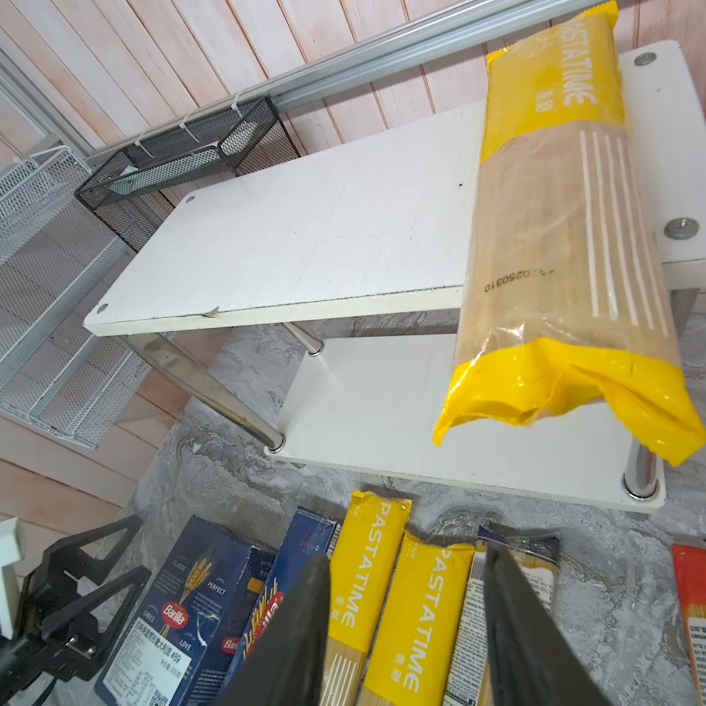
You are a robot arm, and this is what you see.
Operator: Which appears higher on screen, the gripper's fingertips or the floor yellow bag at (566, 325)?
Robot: The floor yellow bag at (566, 325).
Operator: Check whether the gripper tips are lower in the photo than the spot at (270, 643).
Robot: No.
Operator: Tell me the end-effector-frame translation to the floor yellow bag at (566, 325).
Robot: Right 5.6 centimetres, up 3.5 centimetres and forward 5.5 centimetres.
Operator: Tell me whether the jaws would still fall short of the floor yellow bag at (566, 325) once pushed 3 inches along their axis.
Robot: No.
